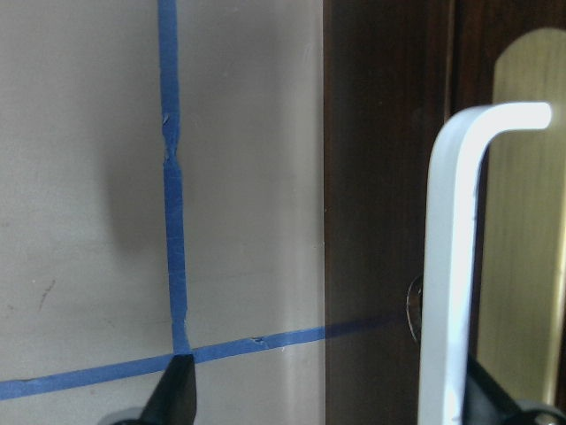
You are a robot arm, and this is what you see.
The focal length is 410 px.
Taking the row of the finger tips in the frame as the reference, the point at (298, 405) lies below it.
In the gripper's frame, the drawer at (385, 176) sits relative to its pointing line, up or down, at 7 centimetres up.
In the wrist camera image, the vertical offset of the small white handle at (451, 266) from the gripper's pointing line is 4 centimetres up.
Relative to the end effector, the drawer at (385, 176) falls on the right.
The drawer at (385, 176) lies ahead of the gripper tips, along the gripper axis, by 5 centimetres.
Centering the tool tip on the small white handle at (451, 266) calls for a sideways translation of 4 centimetres to the right.
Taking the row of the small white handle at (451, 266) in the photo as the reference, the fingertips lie below it.
